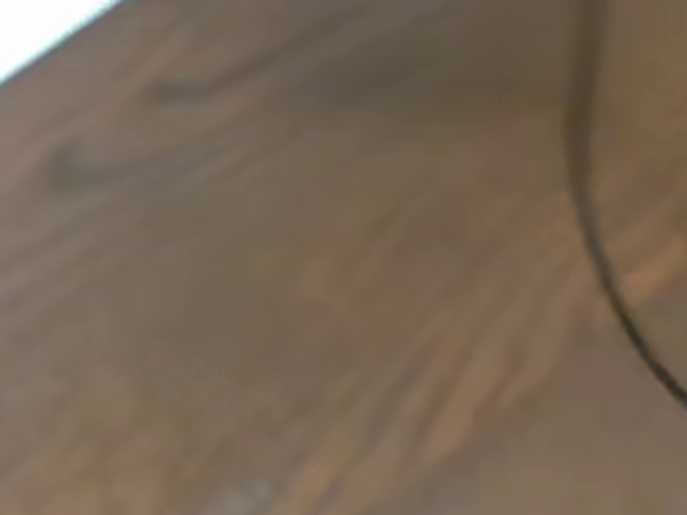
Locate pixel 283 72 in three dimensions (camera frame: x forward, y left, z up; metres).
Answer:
(0.547, 0.033, 0.109)

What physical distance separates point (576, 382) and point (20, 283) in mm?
319

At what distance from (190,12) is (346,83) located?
11.3 centimetres

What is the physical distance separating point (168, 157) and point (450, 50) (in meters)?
0.177

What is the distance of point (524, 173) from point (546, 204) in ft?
0.072

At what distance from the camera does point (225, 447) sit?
18.79 inches

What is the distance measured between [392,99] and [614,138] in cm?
13.0

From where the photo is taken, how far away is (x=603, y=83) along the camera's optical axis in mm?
502

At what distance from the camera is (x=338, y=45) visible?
1.791ft

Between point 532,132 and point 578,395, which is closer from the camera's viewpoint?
point 578,395

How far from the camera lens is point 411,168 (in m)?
0.509

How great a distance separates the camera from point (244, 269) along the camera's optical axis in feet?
1.671

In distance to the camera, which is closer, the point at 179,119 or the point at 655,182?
the point at 655,182

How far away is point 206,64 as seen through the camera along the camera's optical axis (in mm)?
559

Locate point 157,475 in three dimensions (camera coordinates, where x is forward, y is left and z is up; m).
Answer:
(0.480, 0.096, -0.116)

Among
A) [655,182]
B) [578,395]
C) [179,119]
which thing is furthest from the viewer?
[179,119]

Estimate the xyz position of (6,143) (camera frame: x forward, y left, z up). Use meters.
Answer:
(0.568, 0.197, 0.066)

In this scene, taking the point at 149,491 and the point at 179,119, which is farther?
the point at 179,119

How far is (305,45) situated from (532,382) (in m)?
0.245

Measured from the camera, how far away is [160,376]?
498 millimetres

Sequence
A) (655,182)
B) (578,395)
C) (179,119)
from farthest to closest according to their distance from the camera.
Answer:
(179,119) → (655,182) → (578,395)

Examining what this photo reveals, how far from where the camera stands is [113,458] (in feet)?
1.601

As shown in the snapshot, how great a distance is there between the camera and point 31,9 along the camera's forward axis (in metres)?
0.555
